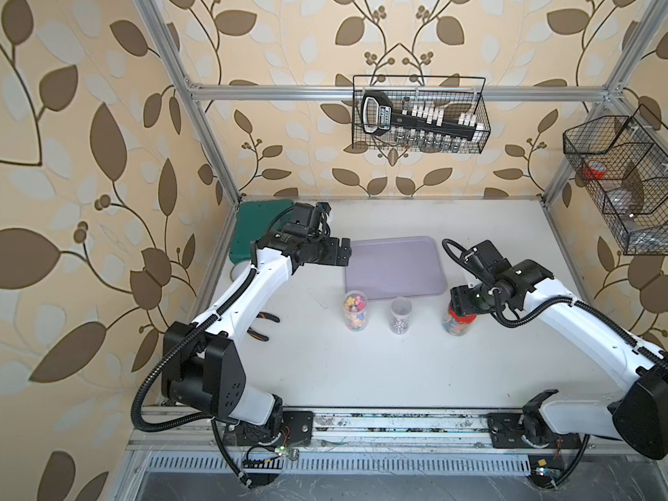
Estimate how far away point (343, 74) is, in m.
0.908
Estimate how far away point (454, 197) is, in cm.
125.6
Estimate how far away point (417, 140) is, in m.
0.910
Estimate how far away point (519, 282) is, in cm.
56.1
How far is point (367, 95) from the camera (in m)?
0.832
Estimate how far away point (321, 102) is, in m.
0.979
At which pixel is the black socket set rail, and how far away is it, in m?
(416, 126), 0.873 m
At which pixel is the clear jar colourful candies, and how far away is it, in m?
(355, 302), 0.866 m
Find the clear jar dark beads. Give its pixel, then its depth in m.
(400, 310), 0.865 m
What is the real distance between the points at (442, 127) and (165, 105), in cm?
72.9
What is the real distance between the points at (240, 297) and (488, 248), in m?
0.462
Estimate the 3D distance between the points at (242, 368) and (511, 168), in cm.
105.5
